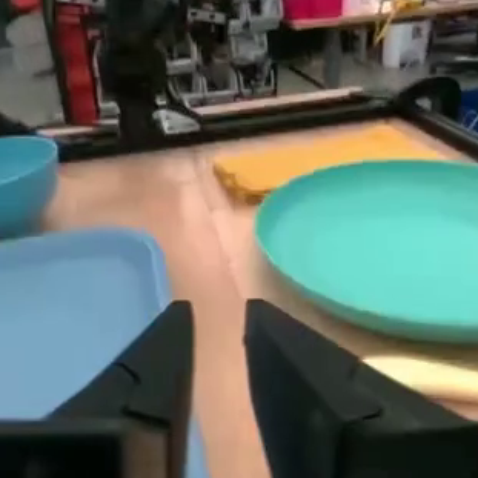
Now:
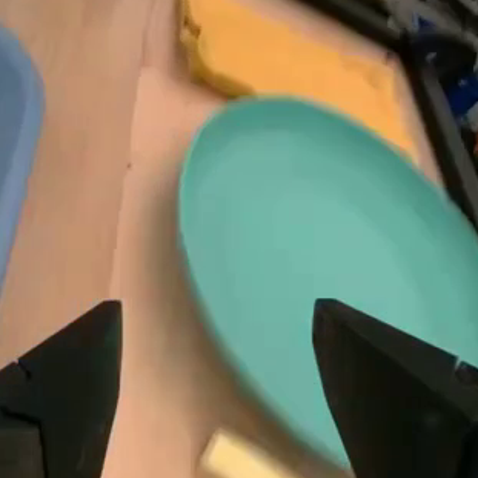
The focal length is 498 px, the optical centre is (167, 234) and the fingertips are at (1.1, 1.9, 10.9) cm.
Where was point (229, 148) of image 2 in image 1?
[284, 217]
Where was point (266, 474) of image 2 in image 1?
[436, 368]
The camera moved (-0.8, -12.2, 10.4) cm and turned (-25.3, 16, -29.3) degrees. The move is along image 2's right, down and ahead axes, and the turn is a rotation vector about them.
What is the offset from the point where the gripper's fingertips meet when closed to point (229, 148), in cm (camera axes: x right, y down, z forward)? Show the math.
Same point in image 1: (284, 217)
Lens distortion: small
Corrected for the turn = (284, 217) rotated by (25.3, -16, 29.3) degrees = (203, 22)
Shift in y = 22 - 148 = -126 px
Pixels from centre = 22 - 234 = -212 px
Depth = (focal length * move down - pixels from centre * move ahead) / shift = (498 * (-12.2) - (-212) * 10.4) / (-126) = (-6075.6 - (-2204.8)) / (-126) = -3870.8 / (-126) = 30.7 cm
Right of the camera = (x - centre x) * depth / focal length = (229 - 167) * 30.7 / 498 = 3.8 cm
Down from the camera = (y - centre y) * depth / focal length = (148 - 234) * 30.7 / 498 = -5.3 cm
Offset = (right, down, depth) - fingertips = (3.8, -5.3, 30.7) - (1.1, 1.9, 10.9) = (2.7, -7.2, 19.8) cm
If I closed now, would that point be between the fingertips? no
